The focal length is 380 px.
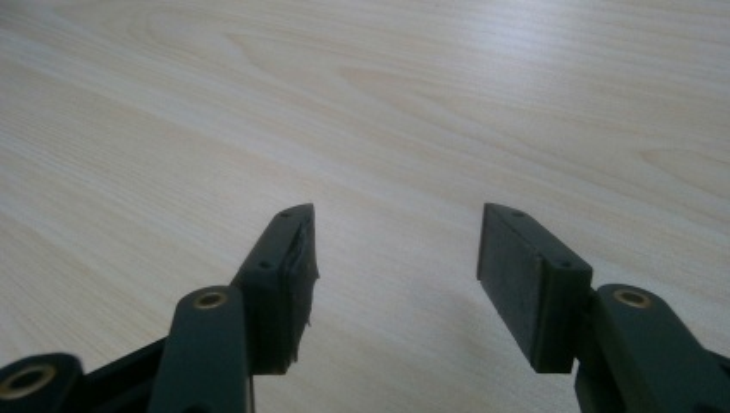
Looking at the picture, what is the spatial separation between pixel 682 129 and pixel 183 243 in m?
0.21

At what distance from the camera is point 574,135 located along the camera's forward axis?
0.16 meters

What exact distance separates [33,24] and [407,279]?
1.051 ft

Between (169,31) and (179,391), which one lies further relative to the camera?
(169,31)

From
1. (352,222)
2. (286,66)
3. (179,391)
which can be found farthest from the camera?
(286,66)

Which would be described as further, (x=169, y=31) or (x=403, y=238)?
(x=169, y=31)

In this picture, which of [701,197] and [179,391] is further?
[701,197]

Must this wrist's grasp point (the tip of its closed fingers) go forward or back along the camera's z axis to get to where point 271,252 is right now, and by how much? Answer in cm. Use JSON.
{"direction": "back", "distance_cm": 3.7}

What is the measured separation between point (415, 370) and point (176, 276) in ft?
0.35

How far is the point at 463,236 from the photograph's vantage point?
0.483ft

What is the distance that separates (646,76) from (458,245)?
0.371 feet

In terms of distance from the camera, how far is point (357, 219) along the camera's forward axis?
157mm

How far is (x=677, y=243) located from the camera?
0.13 m

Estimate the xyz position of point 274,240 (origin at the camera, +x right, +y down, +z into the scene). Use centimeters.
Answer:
(-2.0, 0.7, 8.1)

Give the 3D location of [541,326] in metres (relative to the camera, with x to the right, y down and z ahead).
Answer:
(0.035, 0.024, 0.073)

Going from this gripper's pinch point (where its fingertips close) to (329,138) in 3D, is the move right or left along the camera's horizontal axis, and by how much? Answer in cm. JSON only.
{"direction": "left", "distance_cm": 2.5}

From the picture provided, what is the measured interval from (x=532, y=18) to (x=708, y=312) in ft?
0.47

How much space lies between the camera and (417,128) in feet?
0.57

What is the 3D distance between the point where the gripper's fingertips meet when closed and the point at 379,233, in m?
0.04

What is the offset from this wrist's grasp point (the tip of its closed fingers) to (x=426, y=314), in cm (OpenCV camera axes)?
(1.4, 3.3, 2.4)

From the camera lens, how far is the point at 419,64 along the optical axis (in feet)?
0.61

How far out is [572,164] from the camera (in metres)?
0.15

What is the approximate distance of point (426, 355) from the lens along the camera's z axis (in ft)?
0.43

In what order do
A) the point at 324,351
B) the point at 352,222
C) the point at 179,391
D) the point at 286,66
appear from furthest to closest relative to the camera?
1. the point at 286,66
2. the point at 352,222
3. the point at 324,351
4. the point at 179,391

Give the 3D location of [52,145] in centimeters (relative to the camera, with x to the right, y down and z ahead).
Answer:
(-17.3, -3.4, 20.7)

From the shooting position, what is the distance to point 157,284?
15.8 centimetres

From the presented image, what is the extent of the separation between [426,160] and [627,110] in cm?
8.8
